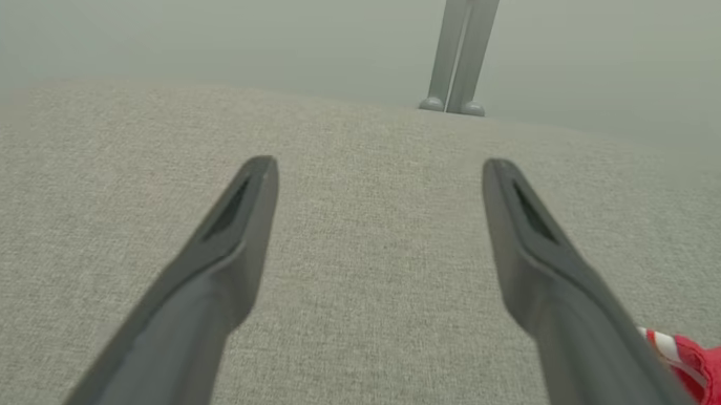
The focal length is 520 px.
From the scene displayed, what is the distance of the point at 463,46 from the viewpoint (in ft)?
2.561

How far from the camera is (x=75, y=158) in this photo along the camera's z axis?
36.0 cm

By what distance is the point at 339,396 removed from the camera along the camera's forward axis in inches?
9.44

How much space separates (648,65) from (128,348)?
0.910 m

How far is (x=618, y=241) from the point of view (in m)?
0.342

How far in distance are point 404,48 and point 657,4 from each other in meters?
0.386

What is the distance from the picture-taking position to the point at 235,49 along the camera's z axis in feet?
2.568

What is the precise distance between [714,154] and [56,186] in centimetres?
57.0

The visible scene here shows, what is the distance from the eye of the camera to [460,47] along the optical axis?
0.783 metres

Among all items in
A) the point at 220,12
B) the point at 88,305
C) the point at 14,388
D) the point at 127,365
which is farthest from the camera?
the point at 220,12

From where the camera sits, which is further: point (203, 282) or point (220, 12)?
point (220, 12)

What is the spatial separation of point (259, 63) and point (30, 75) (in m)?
0.374

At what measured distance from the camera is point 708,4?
0.731 m

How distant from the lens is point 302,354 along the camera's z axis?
25.3cm

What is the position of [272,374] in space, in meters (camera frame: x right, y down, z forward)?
(-0.040, 0.078, 0.245)

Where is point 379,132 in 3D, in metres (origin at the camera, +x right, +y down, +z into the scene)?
(0.018, -0.060, 0.433)

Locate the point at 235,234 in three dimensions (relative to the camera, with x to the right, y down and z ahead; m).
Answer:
(-0.020, 0.005, 0.084)

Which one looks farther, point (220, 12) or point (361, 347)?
point (220, 12)

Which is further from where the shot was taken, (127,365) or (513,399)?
(513,399)

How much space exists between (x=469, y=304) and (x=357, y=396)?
0.083 metres

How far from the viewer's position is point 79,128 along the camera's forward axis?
395mm

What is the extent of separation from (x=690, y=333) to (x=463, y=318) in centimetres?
12.9

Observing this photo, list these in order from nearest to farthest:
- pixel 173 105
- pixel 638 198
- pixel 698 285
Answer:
pixel 698 285
pixel 638 198
pixel 173 105
